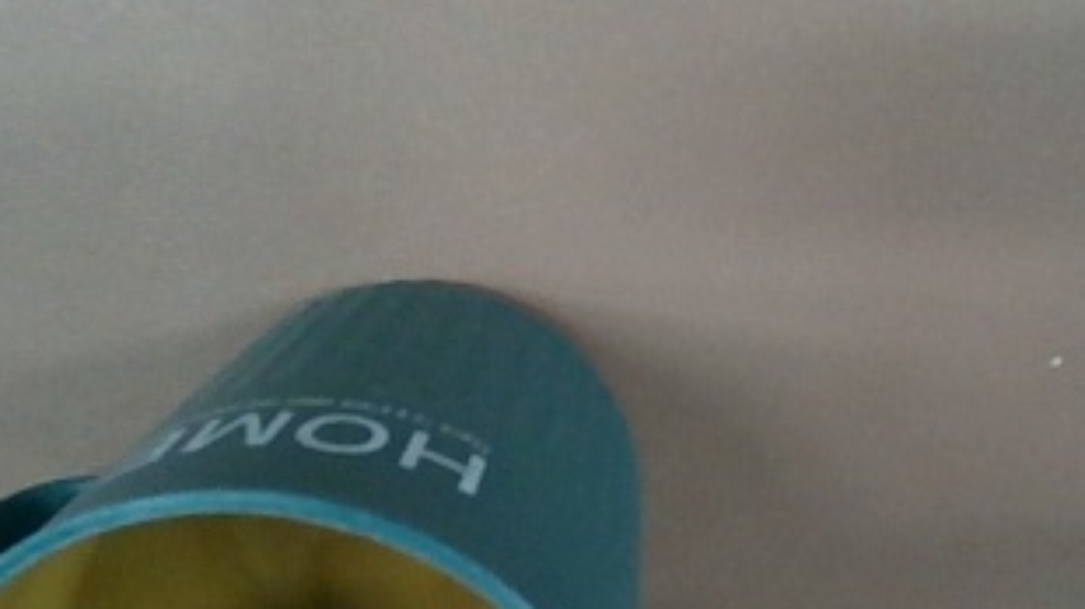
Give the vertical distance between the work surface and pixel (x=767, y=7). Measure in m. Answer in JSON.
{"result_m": 0.000}
